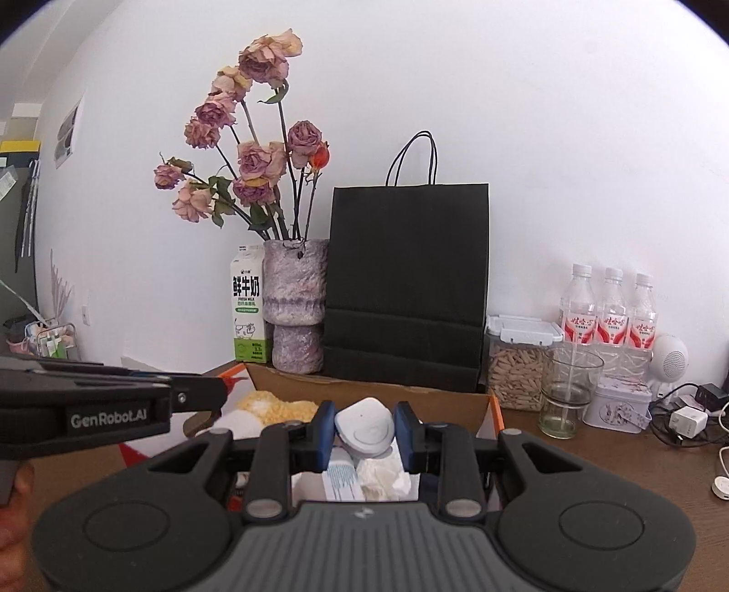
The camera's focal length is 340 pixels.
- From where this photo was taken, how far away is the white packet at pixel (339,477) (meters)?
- Around 0.228 metres.
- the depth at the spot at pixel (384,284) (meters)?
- Estimated at 0.504 metres.
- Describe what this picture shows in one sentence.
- A black gripper holds a white-topped object in front of an open box of items on a brown table, with a vase of dusty pink flowers, a black paper bag, a milk carton, a clear container and plastic bottles behind it.
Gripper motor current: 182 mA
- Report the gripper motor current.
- 182 mA
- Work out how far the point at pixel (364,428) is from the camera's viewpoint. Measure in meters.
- Depth: 0.132 metres.
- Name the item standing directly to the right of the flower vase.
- A black paper bag
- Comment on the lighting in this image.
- The scene is evenly and brightly lit, with no harsh shadows on the white wall.
